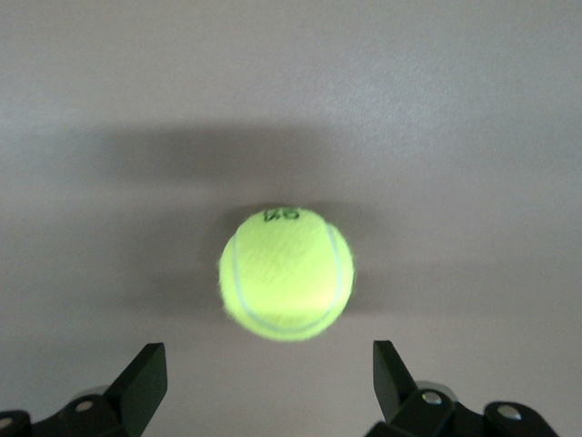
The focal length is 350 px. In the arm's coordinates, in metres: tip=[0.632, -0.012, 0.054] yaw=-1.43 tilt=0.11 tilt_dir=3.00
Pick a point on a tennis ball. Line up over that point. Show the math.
Tennis ball: pixel (285, 266)
Going straight down, the gripper lands at: (271, 340)
Offset right in the picture ≈ 0.008 m
Offset up in the picture ≈ 0.039 m
Picture right, in the arm's axes = (cos(yaw), sin(yaw)) = (cos(-1.43), sin(-1.43)) = (0.140, -0.990)
Picture up, in the arm's axes = (-sin(yaw), cos(yaw)) = (0.990, 0.140)
Move = offset right × picture right + offset up × picture up = 0.008 × (0.140, -0.990) + 0.039 × (0.990, 0.140) = (0.040, -0.002) m
New position = tip + move = (0.632, -0.012) + (0.040, -0.002) = (0.672, -0.014) m
Distance to move = √(0.040² + (-0.002)²) = 0.040 m
Already lined up (within 0.02 m)? 0.040 ≥ 0.02, so no
